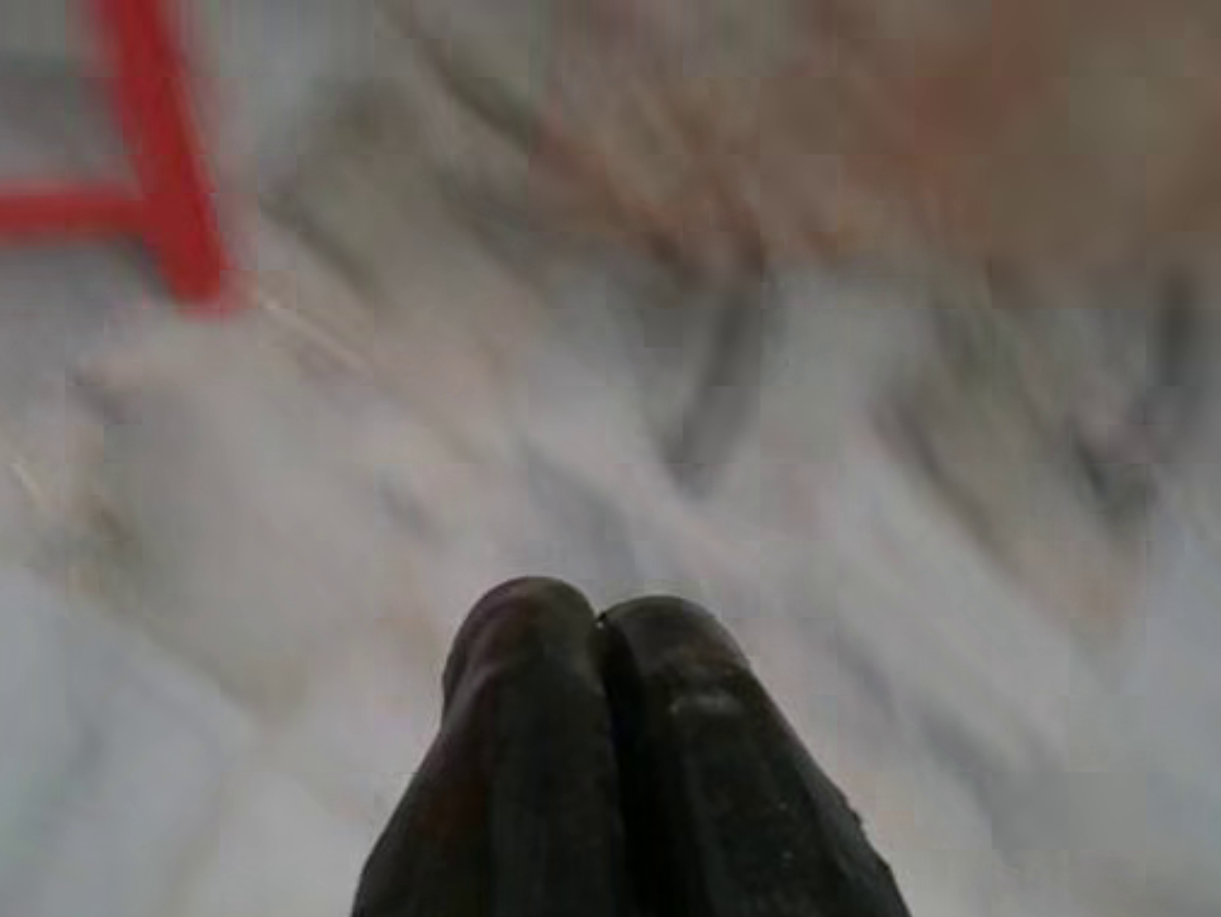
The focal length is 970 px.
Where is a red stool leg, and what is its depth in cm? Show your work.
Location: (172, 191)
Endpoints: (132, 156), (195, 141)
Apparent size = √((195 - 132)² + (156 - 141)²) = 65 px
Actual size ≈ 4.9 cm
Depth = focal length × actual size / apparent size = 970 × 4.9 / 65 = 73.1 cm
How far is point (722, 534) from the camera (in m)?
0.86
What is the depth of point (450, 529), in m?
0.82
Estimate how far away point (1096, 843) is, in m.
0.83
